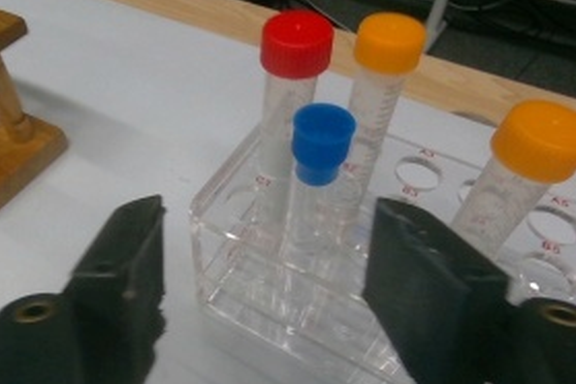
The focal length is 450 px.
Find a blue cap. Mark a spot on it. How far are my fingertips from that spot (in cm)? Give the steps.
Where the fingertips would meet: pixel (257, 234), depth ≈ 11.2 cm
Blue cap: pixel (325, 124), depth ≈ 11.8 cm
Forward = object depth − fingertip depth = 11.8 − 11.2 = 0.6 cm
Right of the fingertips ≈ 1.8 cm
Down from the fingertips ≈ -2.8 cm
Total distance = √(forward² + right² + down²) = √(0.6² + 1.8² + (-2.8)²) = 3.4 cm
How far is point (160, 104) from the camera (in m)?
0.310
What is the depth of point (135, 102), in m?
0.312
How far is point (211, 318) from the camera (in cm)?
20.9
